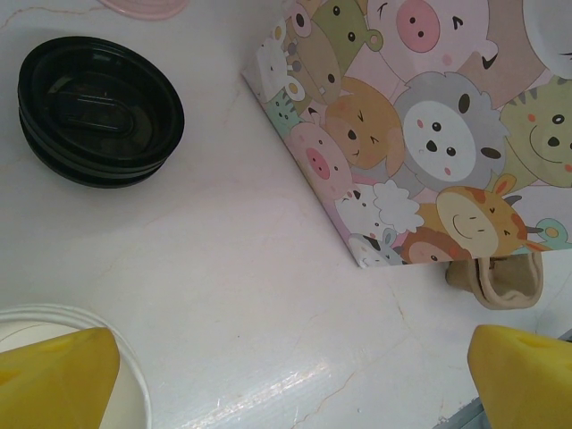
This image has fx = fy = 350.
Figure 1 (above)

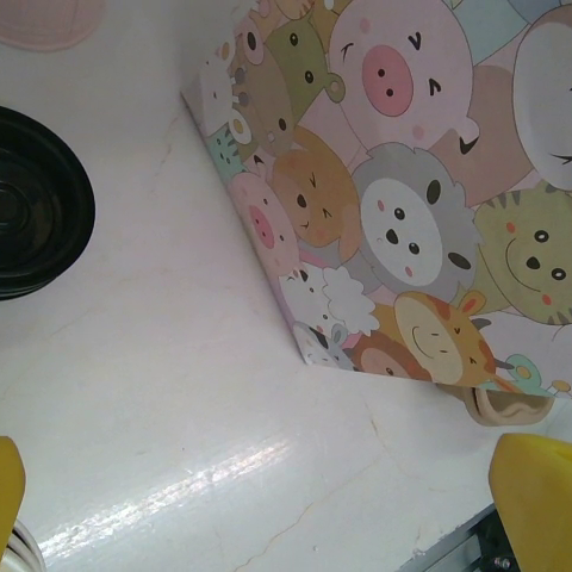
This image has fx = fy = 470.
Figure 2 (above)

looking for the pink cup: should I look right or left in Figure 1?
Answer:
left
